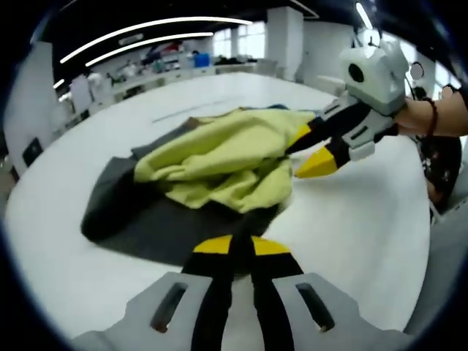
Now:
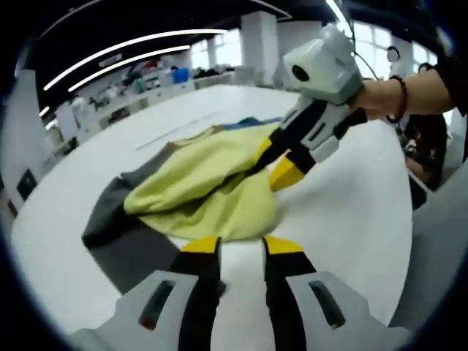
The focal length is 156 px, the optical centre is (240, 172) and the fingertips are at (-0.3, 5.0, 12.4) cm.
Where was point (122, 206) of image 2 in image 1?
[133, 173]
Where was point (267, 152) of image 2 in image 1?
[303, 138]
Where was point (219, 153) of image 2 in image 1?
[250, 132]
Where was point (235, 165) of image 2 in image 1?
[267, 146]
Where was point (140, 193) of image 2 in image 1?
[156, 162]
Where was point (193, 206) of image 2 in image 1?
[217, 180]
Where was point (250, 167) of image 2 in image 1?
[283, 149]
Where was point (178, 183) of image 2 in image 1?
[202, 156]
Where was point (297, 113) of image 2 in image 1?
[340, 108]
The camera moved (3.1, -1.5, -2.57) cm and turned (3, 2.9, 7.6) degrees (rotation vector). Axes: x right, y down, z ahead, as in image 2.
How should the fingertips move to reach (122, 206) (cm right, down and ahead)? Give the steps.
Same point in image 1: (133, 173)
Lens distortion: too large to triangulate
Depth by eye: about 15.5 cm
Right of the camera: about -15.2 cm
Down from the camera: about 4.4 cm
From the fingertips = (right, down, depth) - fingertips = (-15.2, 4.4, 15.5) - (-0.3, 5.0, 12.4) = (-14.9, -0.6, 3.1) cm
Between the fingers? no
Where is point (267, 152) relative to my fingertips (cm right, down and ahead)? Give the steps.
Same point in image 1: (303, 138)
Lens distortion: too large to triangulate
Depth by eye: about 20.3 cm
Right of the camera = (x - centre x) * depth / focal length = (267 - 240) * 20.3 / 156 = 3.5 cm
Down from the camera = (y - centre y) * depth / focal length = (152 - 172) * 20.3 / 156 = -2.6 cm
From the fingertips = (right, down, depth) - fingertips = (3.5, -2.6, 20.3) - (-0.3, 5.0, 12.4) = (3.8, -7.6, 7.9) cm
Between the fingers? no
